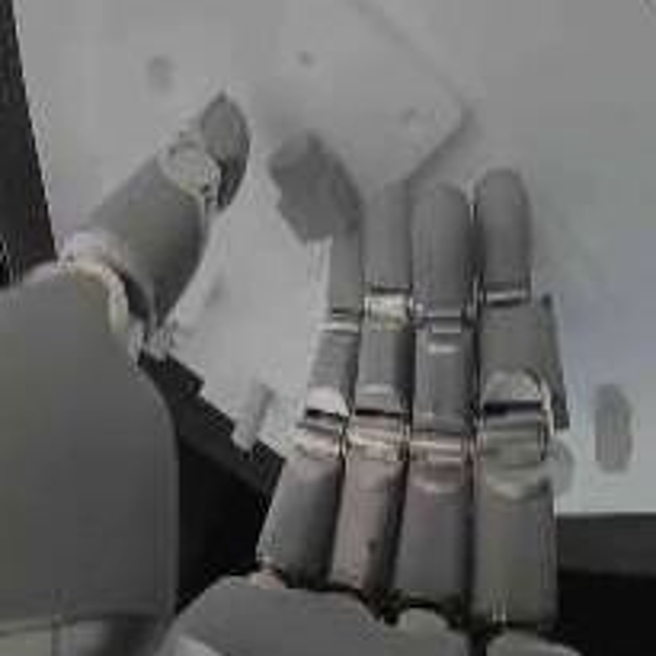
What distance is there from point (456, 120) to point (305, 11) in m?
0.044

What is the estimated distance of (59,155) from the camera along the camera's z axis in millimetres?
192

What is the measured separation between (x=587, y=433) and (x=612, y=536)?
0.133 m

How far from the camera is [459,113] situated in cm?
10.7

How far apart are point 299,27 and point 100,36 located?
76 mm

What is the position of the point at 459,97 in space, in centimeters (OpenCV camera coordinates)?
(3.7, -5.0, 11.2)

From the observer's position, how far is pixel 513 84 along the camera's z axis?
10.3 centimetres

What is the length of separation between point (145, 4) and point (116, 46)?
23 millimetres

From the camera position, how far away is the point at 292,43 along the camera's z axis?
10.8 centimetres

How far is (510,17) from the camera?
92mm

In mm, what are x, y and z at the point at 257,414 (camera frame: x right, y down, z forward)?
(-44, 44, 270)

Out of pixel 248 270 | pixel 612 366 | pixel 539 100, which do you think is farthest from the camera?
pixel 248 270

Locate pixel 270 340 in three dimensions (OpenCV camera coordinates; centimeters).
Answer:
(-3.3, 0.6, 24.7)

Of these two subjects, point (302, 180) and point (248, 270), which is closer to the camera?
point (302, 180)

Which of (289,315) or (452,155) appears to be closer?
(452,155)

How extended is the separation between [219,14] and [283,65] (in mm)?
22

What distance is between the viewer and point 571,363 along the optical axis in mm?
163

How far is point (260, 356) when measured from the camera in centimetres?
26.3

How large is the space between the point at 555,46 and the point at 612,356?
0.327 ft

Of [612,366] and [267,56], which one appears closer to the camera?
[267,56]

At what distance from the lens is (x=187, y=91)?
0.430 feet

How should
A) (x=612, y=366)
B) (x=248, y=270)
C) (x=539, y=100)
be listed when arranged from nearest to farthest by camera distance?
(x=539, y=100) < (x=612, y=366) < (x=248, y=270)

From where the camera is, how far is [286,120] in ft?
0.414
